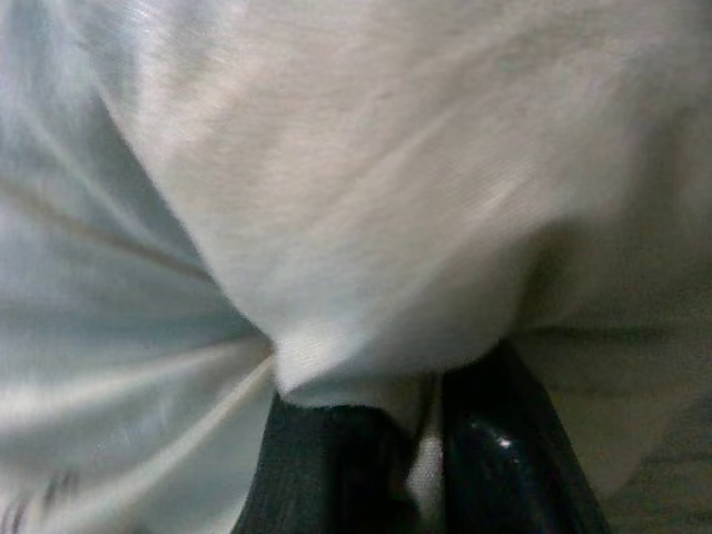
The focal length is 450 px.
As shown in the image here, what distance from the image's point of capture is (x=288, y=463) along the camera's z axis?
57 millimetres

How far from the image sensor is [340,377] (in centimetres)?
6.2

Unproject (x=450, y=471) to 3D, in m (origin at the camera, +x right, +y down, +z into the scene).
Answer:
(0.013, 0.029, 0.063)

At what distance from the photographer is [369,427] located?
6.0 centimetres

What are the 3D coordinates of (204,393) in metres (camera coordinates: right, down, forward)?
(-0.031, 0.026, 0.092)

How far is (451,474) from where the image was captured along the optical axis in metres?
0.06

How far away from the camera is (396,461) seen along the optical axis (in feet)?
0.21

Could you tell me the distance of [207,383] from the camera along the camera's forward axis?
0.300 feet

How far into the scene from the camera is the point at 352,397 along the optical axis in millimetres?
62

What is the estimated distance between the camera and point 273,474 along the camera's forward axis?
57 mm

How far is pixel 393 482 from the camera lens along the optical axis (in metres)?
0.06

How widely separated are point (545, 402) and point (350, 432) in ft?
0.10

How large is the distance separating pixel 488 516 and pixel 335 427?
2.3 cm

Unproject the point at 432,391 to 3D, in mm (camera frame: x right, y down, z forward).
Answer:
(11, 19, 66)
